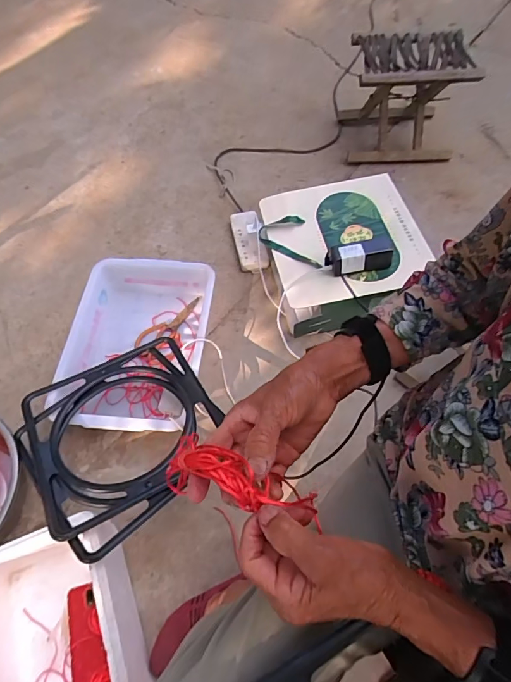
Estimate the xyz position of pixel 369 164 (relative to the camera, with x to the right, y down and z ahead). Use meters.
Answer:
(0.349, -0.540, 1.286)

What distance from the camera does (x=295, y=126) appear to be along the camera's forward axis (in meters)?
1.411

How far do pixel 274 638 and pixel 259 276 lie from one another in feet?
2.857

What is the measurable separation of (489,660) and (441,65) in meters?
1.310

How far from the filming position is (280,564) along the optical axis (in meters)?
0.313

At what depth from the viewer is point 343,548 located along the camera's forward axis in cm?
29.6

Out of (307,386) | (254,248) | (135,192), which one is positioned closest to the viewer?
(307,386)

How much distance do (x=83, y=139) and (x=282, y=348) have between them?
105.4 centimetres

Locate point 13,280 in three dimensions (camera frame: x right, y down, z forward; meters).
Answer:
(-0.657, -0.164, 1.143)

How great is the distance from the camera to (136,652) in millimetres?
697

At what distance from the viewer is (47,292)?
1.124m

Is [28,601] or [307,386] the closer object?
[307,386]

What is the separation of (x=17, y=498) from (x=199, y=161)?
107.8 cm

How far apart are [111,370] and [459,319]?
72.8 centimetres

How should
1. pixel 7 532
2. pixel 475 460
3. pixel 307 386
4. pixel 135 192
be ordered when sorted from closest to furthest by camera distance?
1. pixel 475 460
2. pixel 307 386
3. pixel 7 532
4. pixel 135 192

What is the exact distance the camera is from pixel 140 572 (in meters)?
0.788

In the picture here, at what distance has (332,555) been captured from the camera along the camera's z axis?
287mm

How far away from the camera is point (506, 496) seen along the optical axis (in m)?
0.255

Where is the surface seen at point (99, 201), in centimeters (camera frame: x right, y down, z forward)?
(-48.0, -43.0, 129.6)

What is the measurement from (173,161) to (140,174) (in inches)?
4.68

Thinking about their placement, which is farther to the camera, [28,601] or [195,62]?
[195,62]

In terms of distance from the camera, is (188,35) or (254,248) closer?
(254,248)

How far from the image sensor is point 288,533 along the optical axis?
0.982 ft
